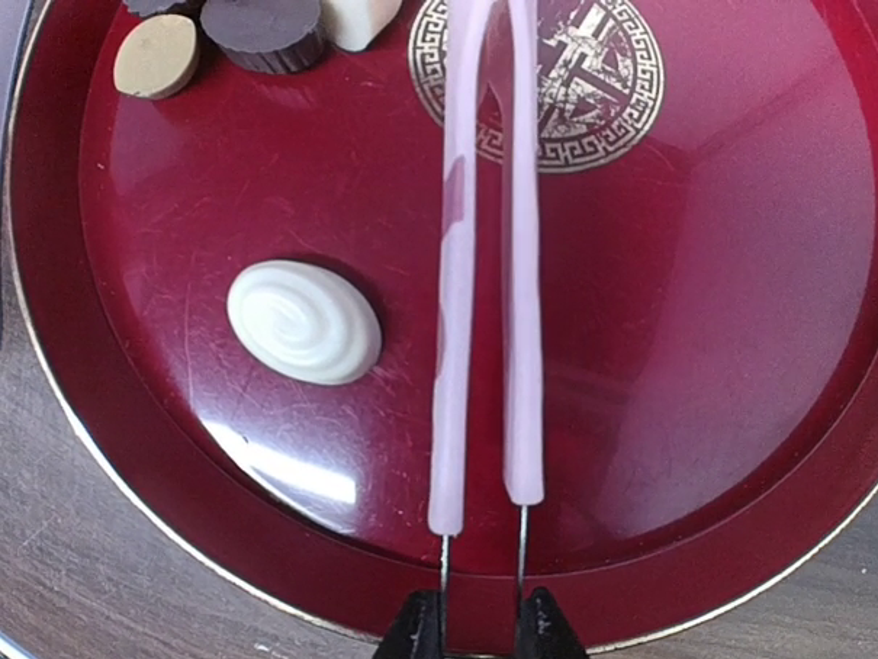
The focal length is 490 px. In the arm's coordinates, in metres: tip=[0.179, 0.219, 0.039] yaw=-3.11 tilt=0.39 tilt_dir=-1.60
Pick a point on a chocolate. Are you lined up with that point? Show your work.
Chocolate: pixel (276, 37)
Where the gripper would land: (476, 551)
Error right in the picture ~ -0.045 m
Error up in the picture ~ 0.128 m
Picture right, in the arm's axes = (cos(yaw), sin(yaw)) = (cos(-3.11), sin(-3.11)) = (-1.000, -0.032)
Picture up, in the arm's axes = (-sin(yaw), cos(yaw)) = (0.032, -1.000)
Move = error right * picture right + error up * picture up = -0.045 * (-1.000, -0.032) + 0.128 * (0.032, -1.000) = (0.049, -0.127) m
Target = tip + move = (0.179, 0.219) + (0.049, -0.127) = (0.228, 0.092) m
Distance to move = sqrt(0.049**2 + (-0.127)**2) = 0.136 m
Lined up (within 0.02 m)? 0.136 >= 0.02, so no
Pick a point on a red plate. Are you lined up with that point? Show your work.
Red plate: pixel (736, 264)
Where the gripper would land: (476, 551)
Error right in the picture ~ 0.073 m
Error up in the picture ~ 0.074 m
Picture right, in the arm's axes = (cos(yaw), sin(yaw)) = (cos(-3.11), sin(-3.11)) = (-1.000, -0.032)
Picture up, in the arm's axes = (-sin(yaw), cos(yaw)) = (0.032, -1.000)
Move = error right * picture right + error up * picture up = 0.073 * (-1.000, -0.032) + 0.074 * (0.032, -1.000) = (-0.071, -0.076) m
Target = tip + move = (0.179, 0.219) + (-0.071, -0.076) = (0.108, 0.143) m
Distance to move = sqrt((-0.071)**2 + (-0.076)**2) = 0.104 m
Lined up (within 0.02 m)? 0.104 >= 0.02, so no
